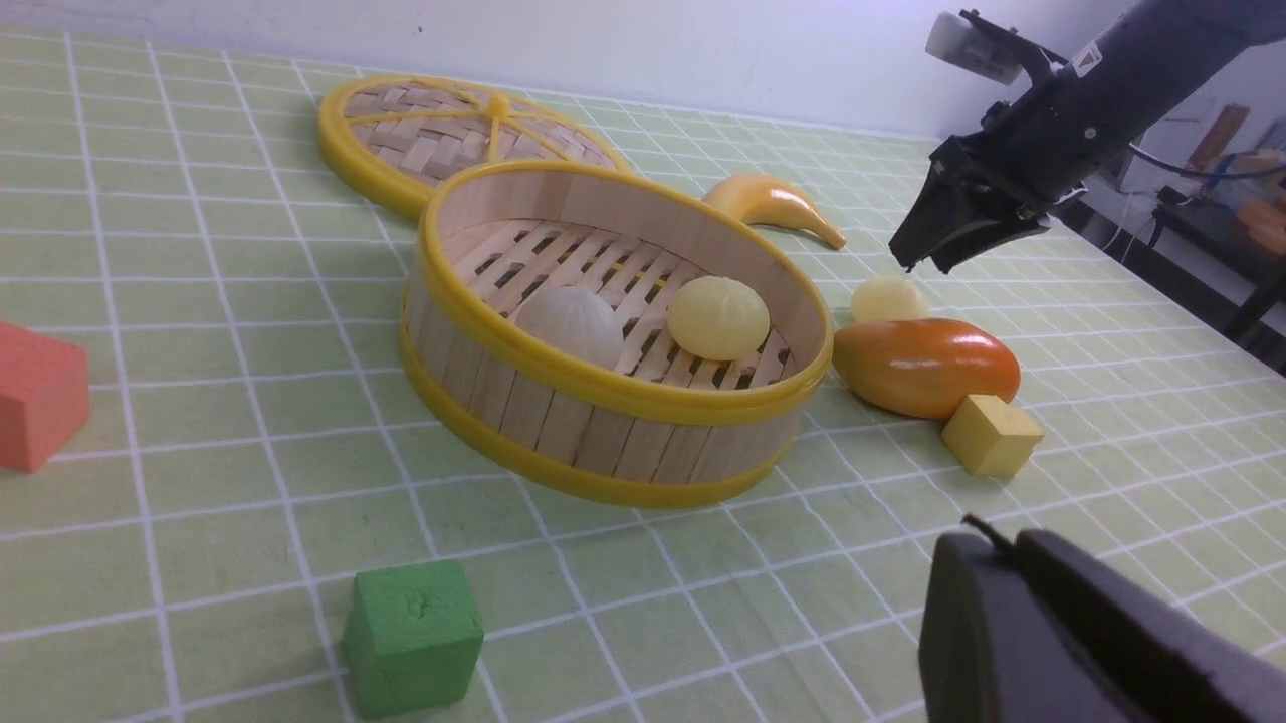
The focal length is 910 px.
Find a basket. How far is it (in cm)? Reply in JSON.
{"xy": [658, 433], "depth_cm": 38.4}
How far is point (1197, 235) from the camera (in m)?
1.376
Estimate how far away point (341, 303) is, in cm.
45.7
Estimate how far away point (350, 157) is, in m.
0.549
